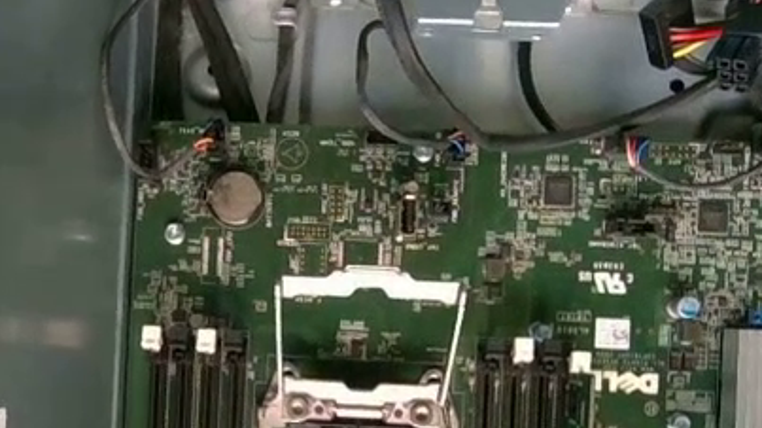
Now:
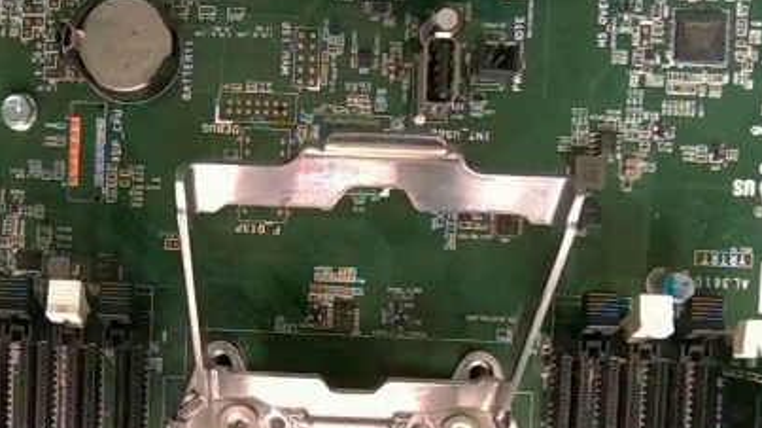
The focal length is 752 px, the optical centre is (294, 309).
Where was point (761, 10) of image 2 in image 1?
[593, 176]
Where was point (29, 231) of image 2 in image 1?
[179, 300]
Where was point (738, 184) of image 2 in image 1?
[581, 274]
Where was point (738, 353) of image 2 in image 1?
[571, 369]
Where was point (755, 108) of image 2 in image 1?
[591, 231]
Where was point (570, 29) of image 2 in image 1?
[484, 187]
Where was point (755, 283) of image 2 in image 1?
[592, 330]
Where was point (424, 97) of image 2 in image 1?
[400, 228]
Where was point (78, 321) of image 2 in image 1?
[212, 351]
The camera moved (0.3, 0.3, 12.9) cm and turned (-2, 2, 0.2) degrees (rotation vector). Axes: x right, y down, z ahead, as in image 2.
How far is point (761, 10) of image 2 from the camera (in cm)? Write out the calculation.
Same point in image 1: (593, 176)
Lens distortion: small
With the camera's turn undone = (593, 176) rotated by (2, -2, -0.2) degrees = (564, 150)
Disparity in x = 564 − 761 = -197 px
Pixels from centre = 564 − 294 = 270 px
Depth = (focal length × move right − pixels from centre × move ahead) / disparity = (752 × 0.3 − 270 × 12.9) / (-197) = (225.6 − 3483) / (-197) = -3257.4 / (-197) = 16.5 cm
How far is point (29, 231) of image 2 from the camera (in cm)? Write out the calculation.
Same point in image 1: (179, 300)
Lens distortion: small
With the camera's turn undone = (179, 300) rotated by (2, -2, -0.2) degrees = (152, 274)
Disparity in x = 152 − 29 = 123 px
Pixels from centre = 152 − 294 = -142 px
Depth = (focal length × move right − pixels from centre × move ahead) / disparity = (752 × 0.3 − (-142) × 12.9) / 123 = (225.6 − (-1831.8)) / 123 = 2057.4 / 123 = 16.7 cm
